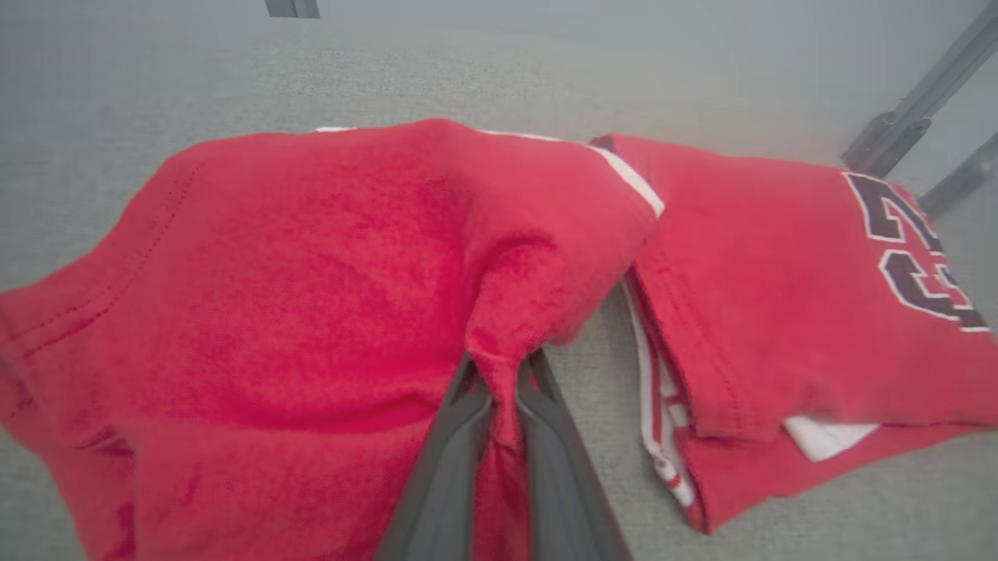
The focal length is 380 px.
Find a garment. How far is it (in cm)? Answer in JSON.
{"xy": [819, 353], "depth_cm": 13.8}
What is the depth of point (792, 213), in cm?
16.8
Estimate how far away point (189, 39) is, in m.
0.266
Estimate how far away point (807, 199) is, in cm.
17.3
